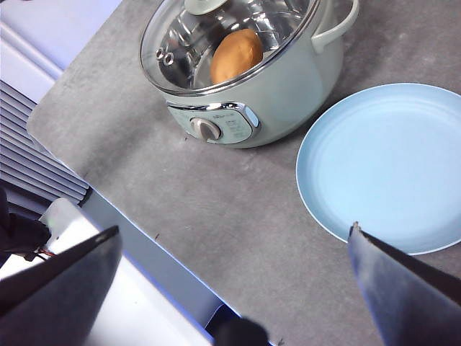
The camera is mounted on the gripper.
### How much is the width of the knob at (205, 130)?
Approximately 1.5 inches

